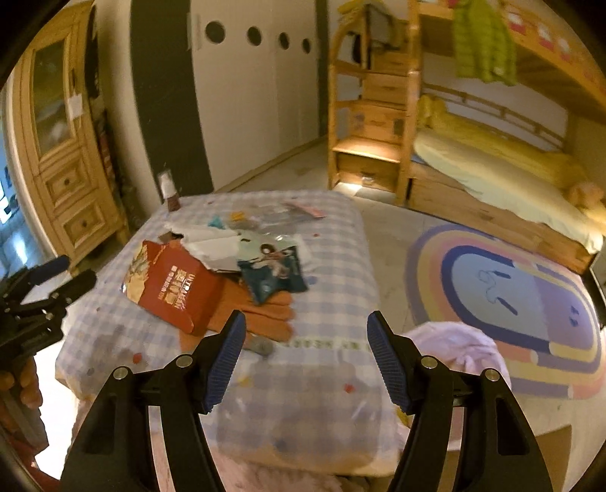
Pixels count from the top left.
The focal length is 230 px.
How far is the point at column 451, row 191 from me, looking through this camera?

Approx. 1.040 meters.

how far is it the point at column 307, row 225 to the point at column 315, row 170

Approx. 1.474 meters.

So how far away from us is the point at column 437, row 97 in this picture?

Approx. 1.599 meters.

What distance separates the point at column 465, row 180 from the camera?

Approx. 0.949 meters.

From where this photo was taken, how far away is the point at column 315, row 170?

Approx. 1.725 meters.

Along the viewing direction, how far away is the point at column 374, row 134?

Approx. 1.397 meters.

